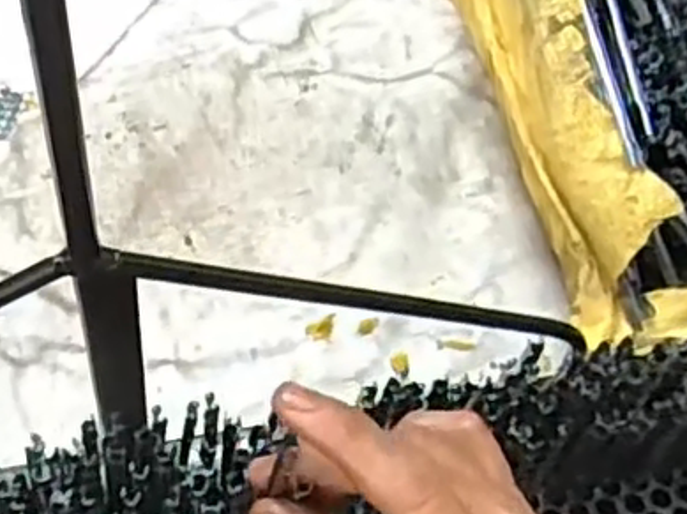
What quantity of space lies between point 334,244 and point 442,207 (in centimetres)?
7.7

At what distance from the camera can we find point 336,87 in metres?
0.652

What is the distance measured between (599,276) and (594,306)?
15 millimetres

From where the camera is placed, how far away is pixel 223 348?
21.25 inches

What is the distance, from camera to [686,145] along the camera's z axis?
52.0cm

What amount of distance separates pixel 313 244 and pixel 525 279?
0.121 meters

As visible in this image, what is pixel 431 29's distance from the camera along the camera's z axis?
692 mm

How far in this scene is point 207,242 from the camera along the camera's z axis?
1.904 ft

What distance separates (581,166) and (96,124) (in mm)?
289

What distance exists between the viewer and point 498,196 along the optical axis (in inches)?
24.16

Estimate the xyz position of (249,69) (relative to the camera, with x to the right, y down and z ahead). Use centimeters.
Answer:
(-6.2, -12.3, 64.0)

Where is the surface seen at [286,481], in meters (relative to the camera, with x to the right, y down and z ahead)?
(-0.019, 0.071, 0.318)

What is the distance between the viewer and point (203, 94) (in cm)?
61.8

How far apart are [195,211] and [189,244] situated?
0.024 metres

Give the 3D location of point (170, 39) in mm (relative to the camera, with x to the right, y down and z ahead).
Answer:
(-119, -149, 660)

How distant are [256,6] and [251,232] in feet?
0.602

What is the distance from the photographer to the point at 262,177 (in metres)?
0.608

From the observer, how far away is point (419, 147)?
0.624m

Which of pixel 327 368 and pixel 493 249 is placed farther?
pixel 493 249

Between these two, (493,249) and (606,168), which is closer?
(606,168)
